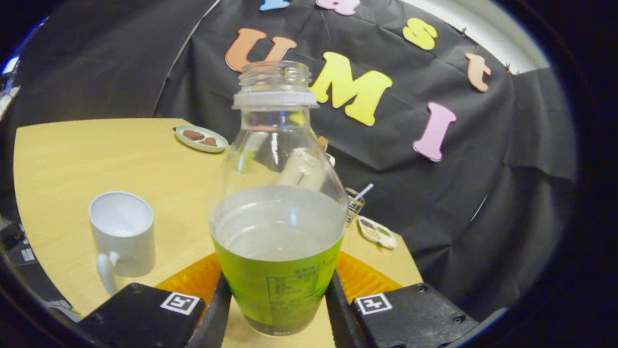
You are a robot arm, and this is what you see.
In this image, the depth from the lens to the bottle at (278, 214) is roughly eight centimetres.
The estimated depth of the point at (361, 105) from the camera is seventy-six centimetres.
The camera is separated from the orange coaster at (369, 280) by nine centimetres.
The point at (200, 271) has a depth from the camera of ten centimetres.
